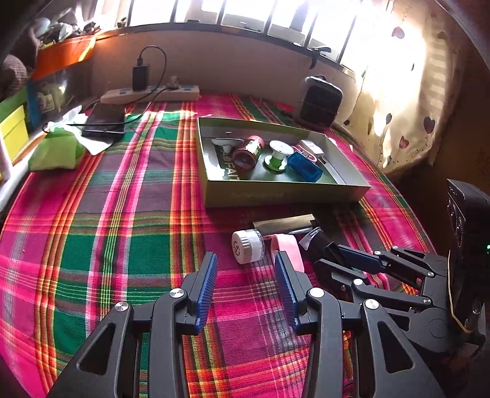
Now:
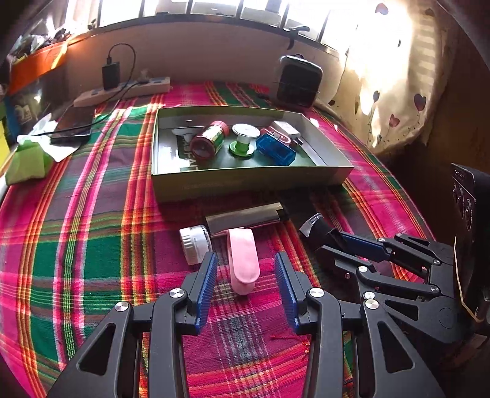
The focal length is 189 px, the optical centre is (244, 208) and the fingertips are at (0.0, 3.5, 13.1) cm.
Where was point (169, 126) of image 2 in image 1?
[208, 135]
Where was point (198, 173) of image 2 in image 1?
[245, 183]
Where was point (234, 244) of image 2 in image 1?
[280, 247]
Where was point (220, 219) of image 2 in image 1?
[265, 225]
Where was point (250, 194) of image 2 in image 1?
[284, 206]
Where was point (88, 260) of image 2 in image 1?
[133, 256]
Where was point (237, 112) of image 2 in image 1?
[268, 129]
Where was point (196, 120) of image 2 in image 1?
[234, 133]
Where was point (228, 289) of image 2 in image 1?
[272, 286]
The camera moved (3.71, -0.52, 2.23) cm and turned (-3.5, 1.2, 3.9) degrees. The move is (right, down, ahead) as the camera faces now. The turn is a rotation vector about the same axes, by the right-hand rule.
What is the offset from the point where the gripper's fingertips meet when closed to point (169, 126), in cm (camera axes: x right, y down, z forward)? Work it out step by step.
Match in image 1: (208, 135)
Lens distortion: too large to triangulate
Depth by eye: about 24.0 cm
Right of the camera: about -10.8 cm
Down from the camera: about -11.8 cm
Offset = (right, down, depth) - fingertips = (-10.8, -11.8, 24.0) - (0.0, 3.5, 13.1) = (-10.8, -15.3, 10.9) cm
Between the fingers? no
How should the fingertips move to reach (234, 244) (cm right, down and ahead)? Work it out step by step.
Match in image 1: (280, 247)
Lens distortion: small
Without the rotation = (280, 247) rotated by (3.5, -1.2, -3.9) degrees = (278, 233)
Shift in x = 278 - 234 = 44 px
Pixels from centre = 278 - 244 = 34 px
Depth = (focal length * move right - pixels from centre * move ahead) / shift = (189 * 3.71 - 34 * 2.23) / 44 = (701.19 - 75.82) / 44 = 625.37 / 44 = 14.2 cm
Right of the camera = (x - centre x) * depth / focal length = (234 - 244) * 14.2 / 189 = -0.8 cm
Down from the camera = (y - centre y) * depth / focal length = (244 - 208) * 14.2 / 189 = 2.7 cm
Offset = (right, down, depth) - fingertips = (-0.8, 2.7, 14.2) - (0.0, 3.5, 13.1) = (-0.8, -0.8, 1.1) cm
Between the fingers? maybe
